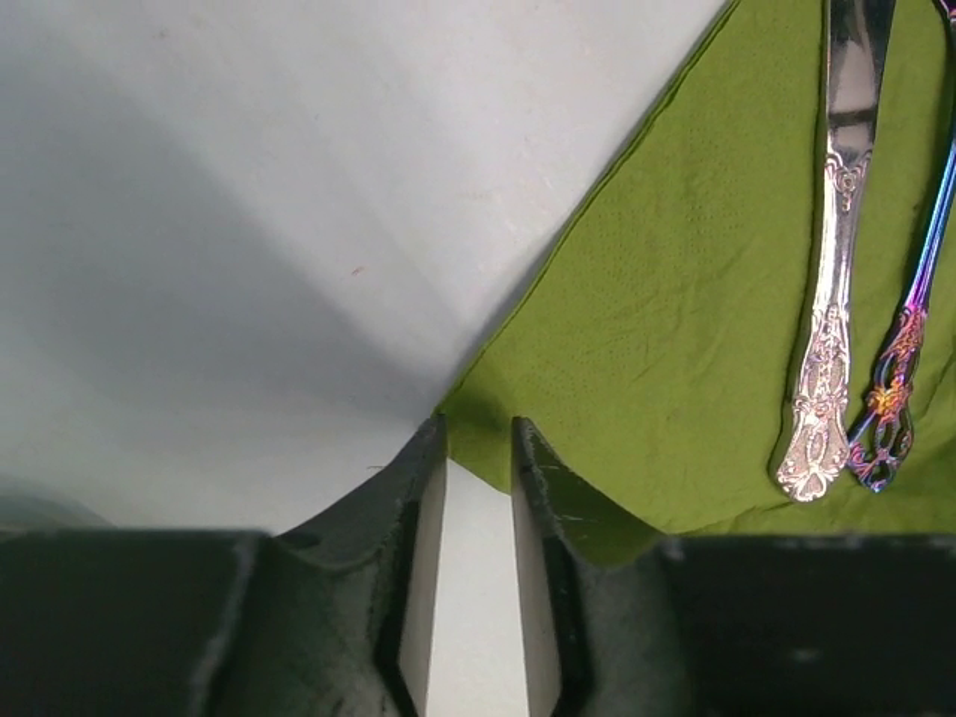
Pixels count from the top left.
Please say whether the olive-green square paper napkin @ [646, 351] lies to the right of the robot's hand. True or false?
true

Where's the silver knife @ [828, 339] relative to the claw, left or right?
right

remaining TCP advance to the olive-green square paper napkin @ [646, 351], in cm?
2.1 cm

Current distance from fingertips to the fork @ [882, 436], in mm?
135 mm

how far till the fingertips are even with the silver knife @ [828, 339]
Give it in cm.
2.9 cm

